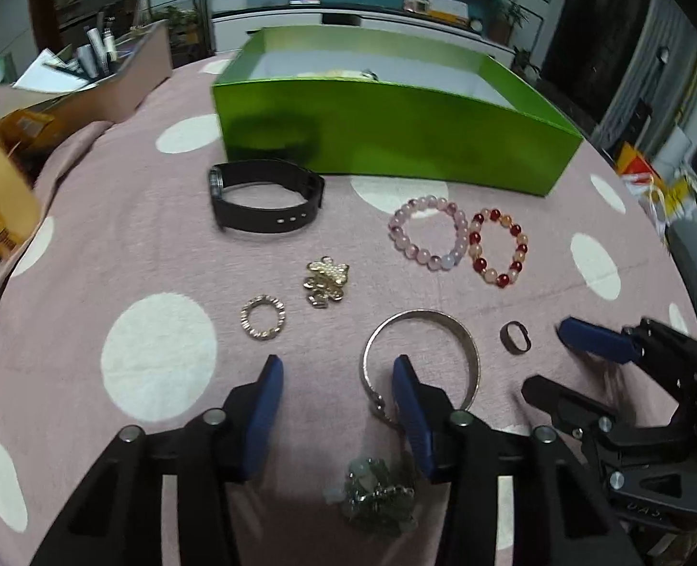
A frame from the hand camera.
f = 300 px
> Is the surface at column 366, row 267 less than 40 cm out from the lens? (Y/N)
Y
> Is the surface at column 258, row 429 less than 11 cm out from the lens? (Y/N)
Y
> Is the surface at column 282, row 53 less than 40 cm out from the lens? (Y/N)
Y
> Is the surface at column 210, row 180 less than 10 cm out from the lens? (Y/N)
N
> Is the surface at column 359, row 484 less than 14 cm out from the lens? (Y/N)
Y
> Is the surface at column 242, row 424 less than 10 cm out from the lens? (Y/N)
Y
